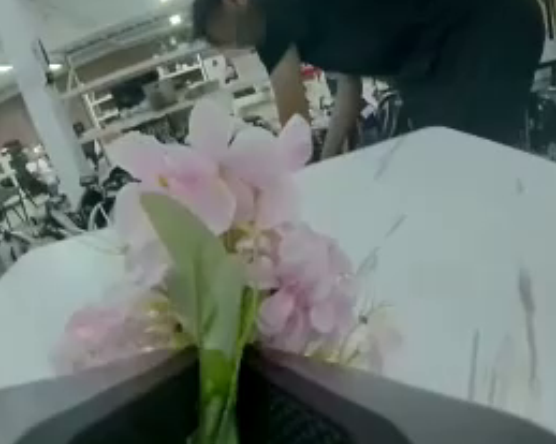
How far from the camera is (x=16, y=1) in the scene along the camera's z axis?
171.1 centimetres

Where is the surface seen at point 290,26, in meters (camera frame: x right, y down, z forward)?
(0.039, -0.442, 0.665)

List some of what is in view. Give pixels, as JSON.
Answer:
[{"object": "pink blooms", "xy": [237, 213]}]

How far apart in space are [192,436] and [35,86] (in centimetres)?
290.6

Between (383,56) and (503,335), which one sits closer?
(503,335)

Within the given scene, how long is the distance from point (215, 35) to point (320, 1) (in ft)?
1.29

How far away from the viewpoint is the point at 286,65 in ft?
2.43

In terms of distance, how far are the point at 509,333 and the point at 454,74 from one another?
623 millimetres

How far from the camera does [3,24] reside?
1722mm

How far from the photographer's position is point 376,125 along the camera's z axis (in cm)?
223.6

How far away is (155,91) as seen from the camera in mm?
2390

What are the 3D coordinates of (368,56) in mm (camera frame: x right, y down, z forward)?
(205, -354, 651)

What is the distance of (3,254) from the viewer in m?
1.66

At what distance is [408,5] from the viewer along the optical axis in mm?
559

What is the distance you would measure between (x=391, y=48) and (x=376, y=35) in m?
0.04

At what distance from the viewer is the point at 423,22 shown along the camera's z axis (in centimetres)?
57.2
